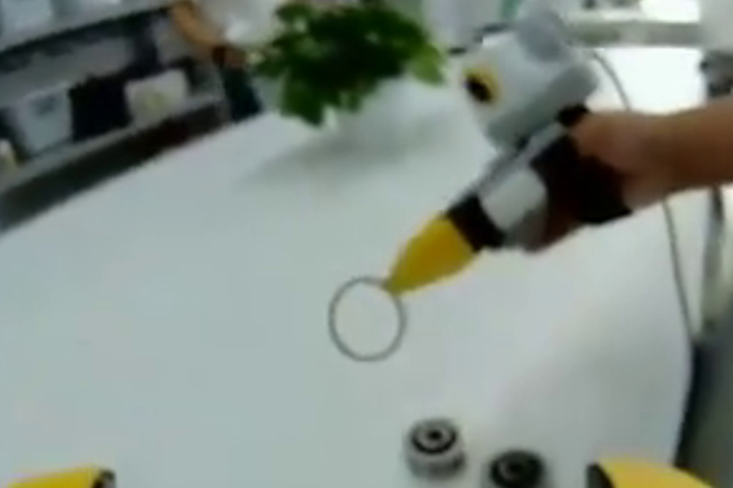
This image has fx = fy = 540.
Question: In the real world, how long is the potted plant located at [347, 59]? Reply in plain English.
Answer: Approximately 348 millimeters.

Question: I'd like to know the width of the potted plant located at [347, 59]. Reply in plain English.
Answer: I'd estimate 234 millimeters.

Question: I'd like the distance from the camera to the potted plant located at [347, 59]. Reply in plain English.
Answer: Its depth is about 897 millimeters.

